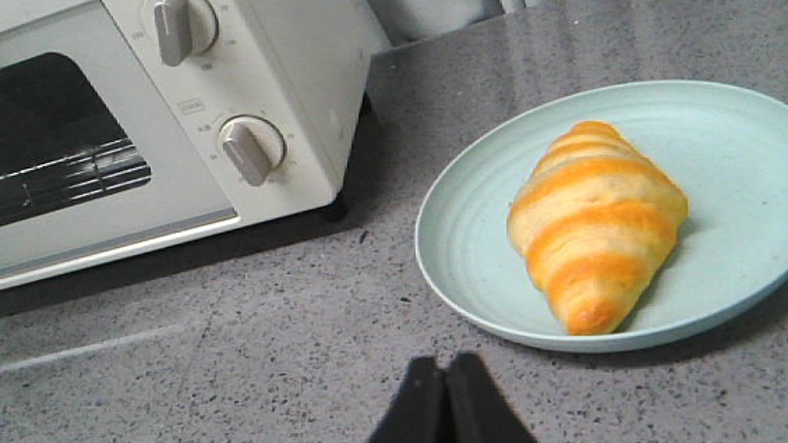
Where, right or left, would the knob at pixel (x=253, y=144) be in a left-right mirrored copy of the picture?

Right

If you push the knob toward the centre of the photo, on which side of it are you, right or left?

Left

